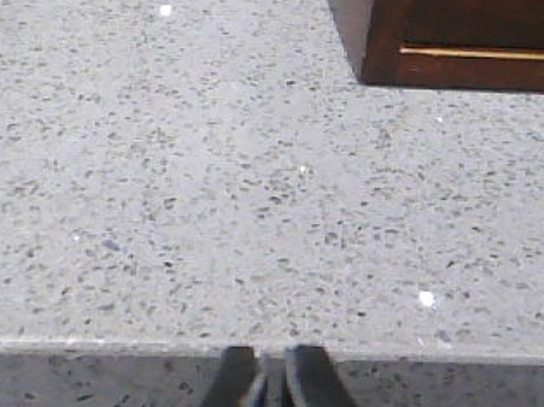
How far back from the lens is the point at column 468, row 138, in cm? 25 centimetres
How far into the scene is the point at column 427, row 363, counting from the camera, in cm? 19 centimetres
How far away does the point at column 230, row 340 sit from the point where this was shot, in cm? 18 centimetres
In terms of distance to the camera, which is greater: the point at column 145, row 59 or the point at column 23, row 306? the point at column 145, row 59
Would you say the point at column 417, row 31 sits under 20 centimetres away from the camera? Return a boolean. false
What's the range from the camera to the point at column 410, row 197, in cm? 23 centimetres
